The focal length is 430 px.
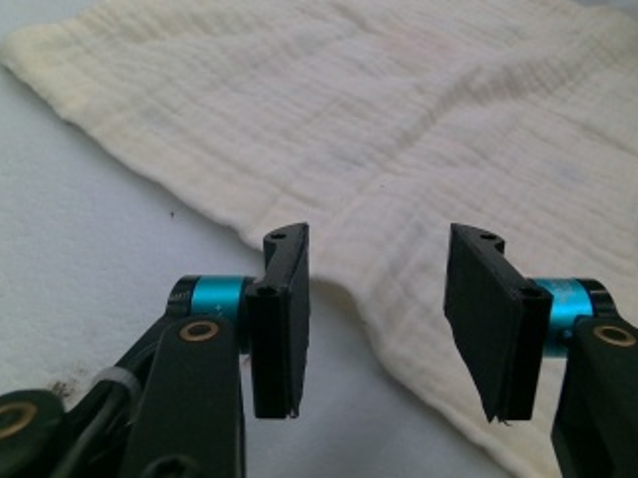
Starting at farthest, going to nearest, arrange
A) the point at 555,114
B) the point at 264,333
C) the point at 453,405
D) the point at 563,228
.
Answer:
the point at 555,114, the point at 563,228, the point at 453,405, the point at 264,333

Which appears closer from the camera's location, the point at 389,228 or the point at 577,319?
the point at 577,319

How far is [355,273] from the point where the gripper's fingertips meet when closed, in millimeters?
31

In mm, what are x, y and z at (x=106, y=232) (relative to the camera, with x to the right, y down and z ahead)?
(-68, -2, 140)

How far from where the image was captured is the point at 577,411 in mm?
67

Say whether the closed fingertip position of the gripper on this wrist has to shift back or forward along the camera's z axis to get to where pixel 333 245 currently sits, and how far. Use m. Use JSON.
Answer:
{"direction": "forward", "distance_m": 0.036}

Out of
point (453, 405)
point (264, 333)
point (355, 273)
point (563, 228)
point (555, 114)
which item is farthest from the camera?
point (555, 114)

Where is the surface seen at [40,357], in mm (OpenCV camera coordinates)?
(-72, 31, 115)

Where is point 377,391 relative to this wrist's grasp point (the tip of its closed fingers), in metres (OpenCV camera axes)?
(0.002, 0.037, 0.009)

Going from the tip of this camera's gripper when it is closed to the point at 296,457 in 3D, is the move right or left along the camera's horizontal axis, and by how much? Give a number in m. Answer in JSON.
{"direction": "left", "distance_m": 0.021}

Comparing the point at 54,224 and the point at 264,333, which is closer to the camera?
the point at 264,333

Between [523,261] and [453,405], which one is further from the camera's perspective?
[523,261]

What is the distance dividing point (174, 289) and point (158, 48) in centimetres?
15.9

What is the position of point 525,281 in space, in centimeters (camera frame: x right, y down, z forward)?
(3.7, 0.8, 7.6)

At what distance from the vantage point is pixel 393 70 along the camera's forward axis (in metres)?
0.217

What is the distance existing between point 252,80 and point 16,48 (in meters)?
0.098

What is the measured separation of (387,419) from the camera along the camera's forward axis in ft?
0.383

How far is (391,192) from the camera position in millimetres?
167

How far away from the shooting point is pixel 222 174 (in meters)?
0.160

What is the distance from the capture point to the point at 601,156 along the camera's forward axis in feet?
0.657

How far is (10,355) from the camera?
114 millimetres

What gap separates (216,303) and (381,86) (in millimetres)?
163

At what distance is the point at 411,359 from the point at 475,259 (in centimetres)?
5.1

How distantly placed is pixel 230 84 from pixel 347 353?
13.0 centimetres

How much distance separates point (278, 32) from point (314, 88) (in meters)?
0.046

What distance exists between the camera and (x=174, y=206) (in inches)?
5.87

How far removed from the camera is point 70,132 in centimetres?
16.3
